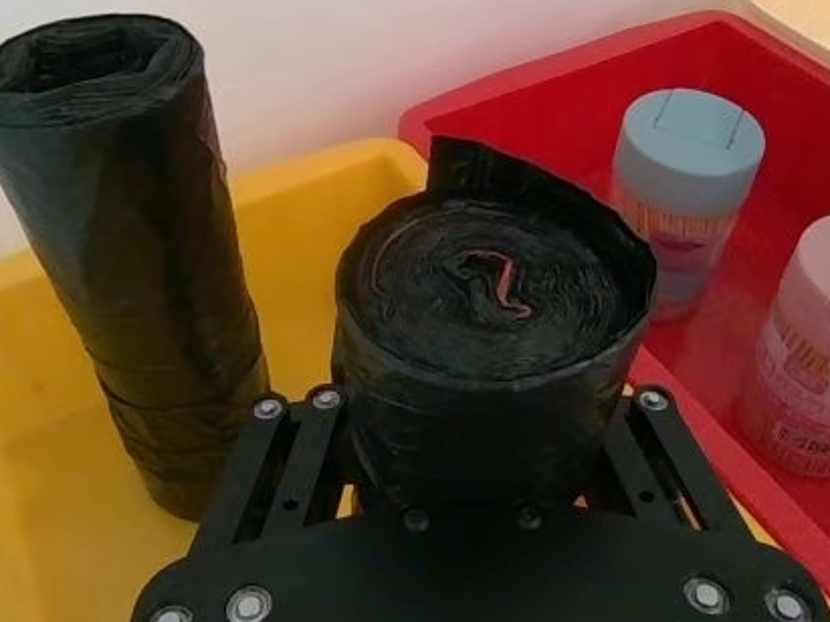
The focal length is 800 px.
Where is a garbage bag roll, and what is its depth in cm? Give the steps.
Pixel: (483, 322)
Edges: (336, 295), (618, 393)
Size in the image = sqrt((618 - 336)**2 + (393 - 295)**2) = 299 px
Actual size ~ 4.5 cm
Depth = focal length * actual size / size in the image = 800 * 4.5 / 299 = 12.0 cm
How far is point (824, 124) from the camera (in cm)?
33.6
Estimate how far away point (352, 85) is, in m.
0.324
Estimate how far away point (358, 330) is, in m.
0.116
